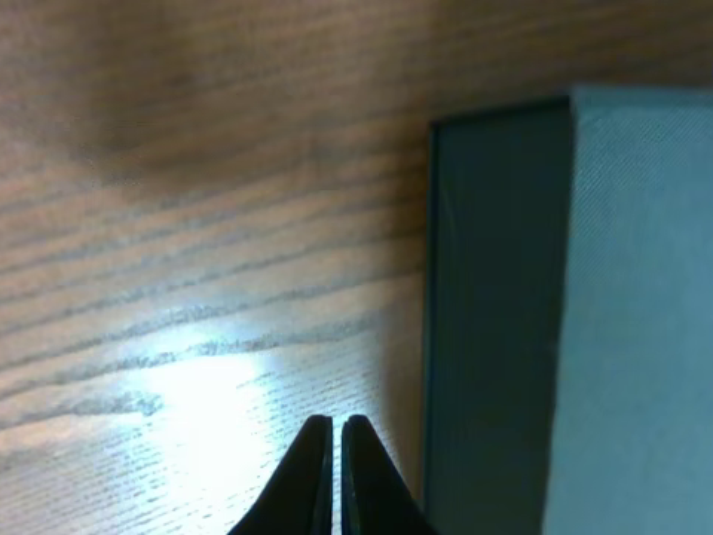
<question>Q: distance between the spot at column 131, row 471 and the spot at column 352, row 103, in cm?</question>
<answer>16.1</answer>
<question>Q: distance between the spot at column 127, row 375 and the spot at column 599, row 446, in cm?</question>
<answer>15.7</answer>
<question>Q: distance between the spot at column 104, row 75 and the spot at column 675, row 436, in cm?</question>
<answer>20.9</answer>
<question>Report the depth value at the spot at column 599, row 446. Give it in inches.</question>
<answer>5.6</answer>
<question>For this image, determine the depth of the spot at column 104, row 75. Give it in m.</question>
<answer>0.150</answer>
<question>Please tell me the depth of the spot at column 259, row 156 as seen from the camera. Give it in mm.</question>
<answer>168</answer>
